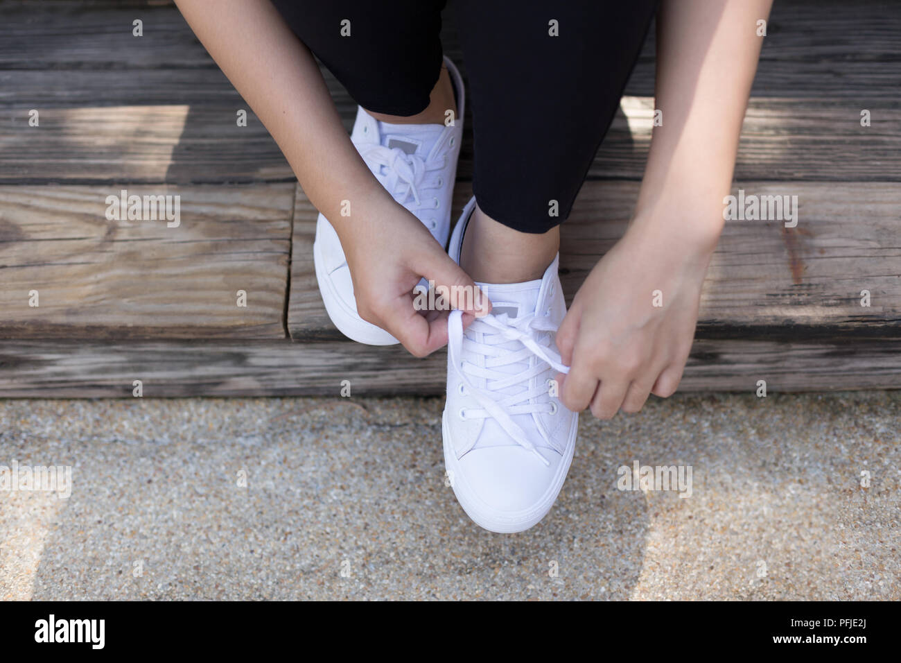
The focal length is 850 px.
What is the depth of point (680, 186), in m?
0.501
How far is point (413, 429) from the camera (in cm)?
72.6
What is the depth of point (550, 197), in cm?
51.8
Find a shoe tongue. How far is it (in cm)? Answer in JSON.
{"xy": [514, 309], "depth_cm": 59.5}
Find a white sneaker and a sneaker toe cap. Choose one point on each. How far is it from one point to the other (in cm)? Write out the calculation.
White sneaker: pixel (506, 404), depth ≈ 61.4 cm
Sneaker toe cap: pixel (510, 479), depth ≈ 60.4 cm
Offset across the image ≈ 5.3 cm
Depth offset = 61.4 − 60.4 = 1.0 cm
Distance = √(offset across the image² + depth offset²) = √(5.3² + 1.0²) = 5.4 cm
